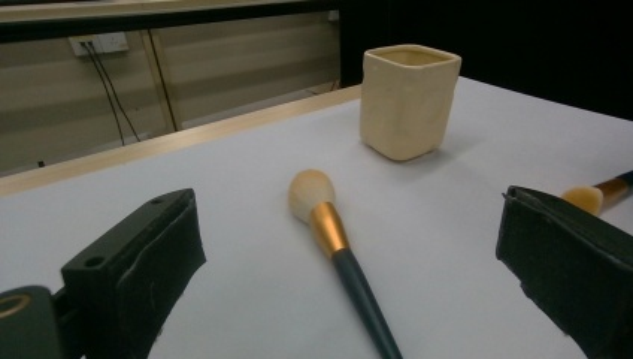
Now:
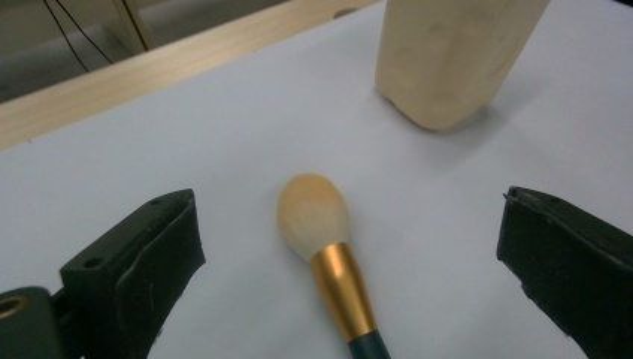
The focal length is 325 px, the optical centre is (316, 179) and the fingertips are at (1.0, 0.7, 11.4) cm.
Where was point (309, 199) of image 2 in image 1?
[309, 178]
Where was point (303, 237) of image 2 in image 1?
[305, 199]
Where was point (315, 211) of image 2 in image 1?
[313, 184]
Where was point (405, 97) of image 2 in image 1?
[378, 140]
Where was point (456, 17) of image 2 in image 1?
[398, 81]
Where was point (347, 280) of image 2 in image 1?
[330, 221]
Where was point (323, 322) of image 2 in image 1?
[314, 257]
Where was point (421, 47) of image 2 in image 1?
[383, 102]
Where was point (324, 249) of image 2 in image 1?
[317, 205]
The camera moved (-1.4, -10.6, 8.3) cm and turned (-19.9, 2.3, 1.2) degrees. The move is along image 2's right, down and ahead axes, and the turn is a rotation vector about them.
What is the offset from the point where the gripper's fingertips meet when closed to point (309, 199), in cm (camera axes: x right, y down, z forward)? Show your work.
In image 1: (309, 178)
Lens distortion: small
Without the rotation = (309, 178) rotated by (19.9, -2.3, -1.2) degrees = (294, 60)
Parallax in y = 60 - 199 = -139 px
Pixels from centre = 60 - 179 = -119 px
Depth = (focal length * move down - pixels from centre * move ahead) / parallax = (325 * (-10.6) - (-119) * 8.3) / (-139) = (-3445 - (-987.7)) / (-139) = -2457.3 / (-139) = 17.7 cm
Right of the camera = (x - centre x) * depth / focal length = (309 - 316) * 17.7 / 325 = -0.4 cm
Down from the camera = (y - centre y) * depth / focal length = (199 - 179) * 17.7 / 325 = 1.1 cm
Offset = (right, down, depth) - fingertips = (-0.4, 1.1, 17.7) - (1.0, 0.7, 11.4) = (-1.4, 0.4, 6.3) cm
Between the fingers? no
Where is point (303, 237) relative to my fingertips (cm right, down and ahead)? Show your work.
In image 1: (305, 199)
Lens distortion: small
Without the rotation = (305, 199) rotated by (19.9, -2.3, -1.2) degrees = (290, 84)
Parallax in y = 84 - 237 = -153 px
Pixels from centre = 84 - 179 = -95 px
Depth = (focal length * move down - pixels from centre * move ahead) / parallax = (325 * (-10.6) - (-95) * 8.3) / (-153) = (-3445 - (-788.5)) / (-153) = -2656.5 / (-153) = 17.4 cm
Right of the camera = (x - centre x) * depth / focal length = (303 - 316) * 17.4 / 325 = -0.7 cm
Down from the camera = (y - centre y) * depth / focal length = (237 - 179) * 17.4 / 325 = 3.1 cm
Offset = (right, down, depth) - fingertips = (-0.7, 3.1, 17.4) - (1.0, 0.7, 11.4) = (-1.7, 2.4, 6.0) cm
Between the fingers? no
